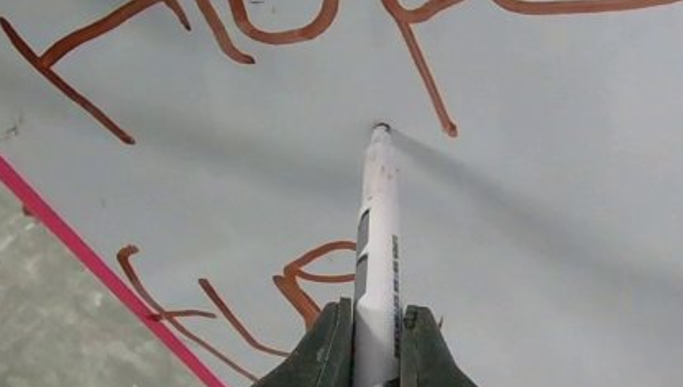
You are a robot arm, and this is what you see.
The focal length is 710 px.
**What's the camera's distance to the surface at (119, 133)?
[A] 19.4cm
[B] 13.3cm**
A

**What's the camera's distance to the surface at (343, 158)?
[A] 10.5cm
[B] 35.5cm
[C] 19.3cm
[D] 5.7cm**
C

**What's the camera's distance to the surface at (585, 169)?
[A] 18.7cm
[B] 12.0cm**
A

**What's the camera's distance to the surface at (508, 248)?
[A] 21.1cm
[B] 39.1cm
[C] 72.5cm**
A

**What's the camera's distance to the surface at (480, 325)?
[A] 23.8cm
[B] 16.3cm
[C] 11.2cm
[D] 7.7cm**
A

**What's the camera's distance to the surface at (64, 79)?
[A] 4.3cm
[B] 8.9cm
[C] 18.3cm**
C

